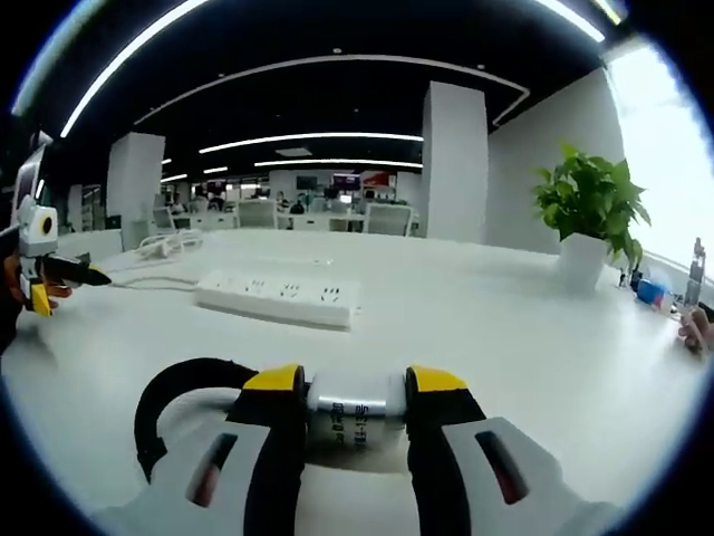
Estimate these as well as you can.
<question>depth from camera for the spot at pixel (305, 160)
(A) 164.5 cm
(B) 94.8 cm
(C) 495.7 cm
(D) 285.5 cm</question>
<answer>(C)</answer>
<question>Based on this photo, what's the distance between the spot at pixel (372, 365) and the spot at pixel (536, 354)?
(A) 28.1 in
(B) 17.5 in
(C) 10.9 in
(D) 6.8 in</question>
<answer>(D)</answer>
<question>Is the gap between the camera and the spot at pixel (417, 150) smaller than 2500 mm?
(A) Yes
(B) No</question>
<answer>(B)</answer>
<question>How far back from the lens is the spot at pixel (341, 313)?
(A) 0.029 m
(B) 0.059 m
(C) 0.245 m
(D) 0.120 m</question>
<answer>(C)</answer>
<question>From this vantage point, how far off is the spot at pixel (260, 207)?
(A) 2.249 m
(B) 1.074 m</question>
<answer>(A)</answer>
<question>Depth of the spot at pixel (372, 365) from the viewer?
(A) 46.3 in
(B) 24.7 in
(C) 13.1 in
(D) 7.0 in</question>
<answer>(D)</answer>
